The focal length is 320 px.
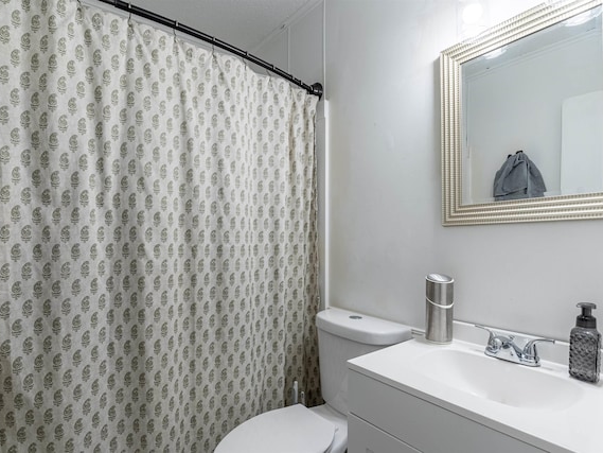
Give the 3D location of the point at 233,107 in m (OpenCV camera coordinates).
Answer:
(-0.30, -0.53, 1.45)

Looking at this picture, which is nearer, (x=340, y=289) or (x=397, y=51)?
(x=397, y=51)

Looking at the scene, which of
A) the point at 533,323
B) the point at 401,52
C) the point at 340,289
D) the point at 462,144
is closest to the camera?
the point at 533,323

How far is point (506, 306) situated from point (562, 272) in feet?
0.63

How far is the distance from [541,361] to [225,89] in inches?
59.6

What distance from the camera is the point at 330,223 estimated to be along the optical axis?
5.70 feet

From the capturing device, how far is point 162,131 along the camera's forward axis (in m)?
1.27

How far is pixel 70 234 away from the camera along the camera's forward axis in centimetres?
110

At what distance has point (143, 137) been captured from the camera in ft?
4.03

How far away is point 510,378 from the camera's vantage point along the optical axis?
2.91 feet

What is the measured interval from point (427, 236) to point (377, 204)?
0.29 metres

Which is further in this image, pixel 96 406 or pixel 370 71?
pixel 370 71

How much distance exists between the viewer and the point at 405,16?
1312 mm

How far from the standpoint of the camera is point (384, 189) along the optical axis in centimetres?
142

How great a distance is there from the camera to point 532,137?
3.19 ft

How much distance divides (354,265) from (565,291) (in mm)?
845

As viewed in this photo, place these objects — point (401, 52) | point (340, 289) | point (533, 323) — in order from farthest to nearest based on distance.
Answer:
1. point (340, 289)
2. point (401, 52)
3. point (533, 323)

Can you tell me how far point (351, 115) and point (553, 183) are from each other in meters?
0.94

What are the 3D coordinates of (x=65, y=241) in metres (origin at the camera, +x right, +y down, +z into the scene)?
(-0.77, 0.05, 1.09)

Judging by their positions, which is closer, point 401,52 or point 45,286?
point 45,286

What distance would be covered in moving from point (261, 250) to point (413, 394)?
38.5 inches

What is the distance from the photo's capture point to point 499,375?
35.7 inches

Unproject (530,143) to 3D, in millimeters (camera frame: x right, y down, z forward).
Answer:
(714, -257, 975)
